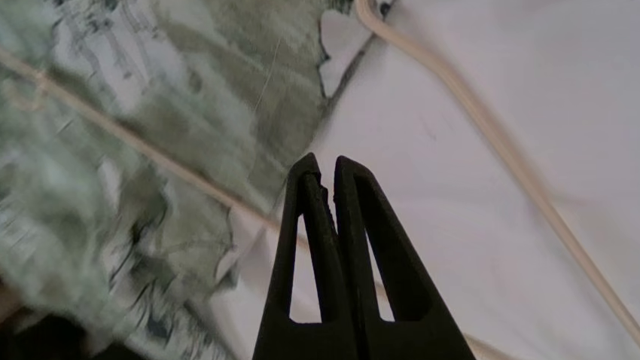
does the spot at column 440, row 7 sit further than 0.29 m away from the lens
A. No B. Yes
A.
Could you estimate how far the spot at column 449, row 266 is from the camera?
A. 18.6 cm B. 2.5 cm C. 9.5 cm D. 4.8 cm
A.
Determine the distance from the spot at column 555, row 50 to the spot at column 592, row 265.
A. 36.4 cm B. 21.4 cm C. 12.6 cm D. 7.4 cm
D.
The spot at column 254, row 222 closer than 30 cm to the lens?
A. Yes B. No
A.
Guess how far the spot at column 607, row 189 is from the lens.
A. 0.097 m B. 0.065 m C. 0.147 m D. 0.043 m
C.
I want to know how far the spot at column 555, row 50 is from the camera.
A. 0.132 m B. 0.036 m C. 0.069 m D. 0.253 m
A.
